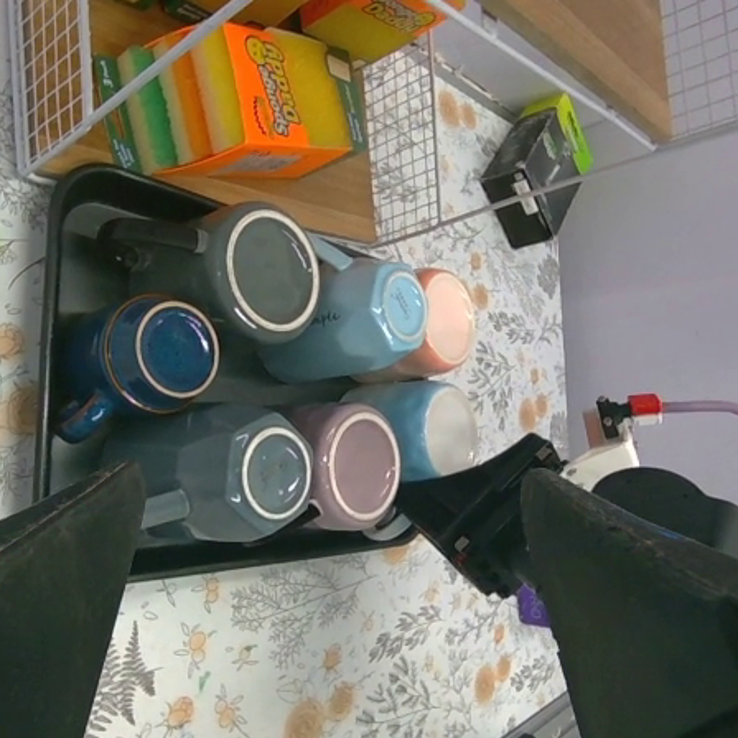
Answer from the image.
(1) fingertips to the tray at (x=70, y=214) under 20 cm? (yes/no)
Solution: no
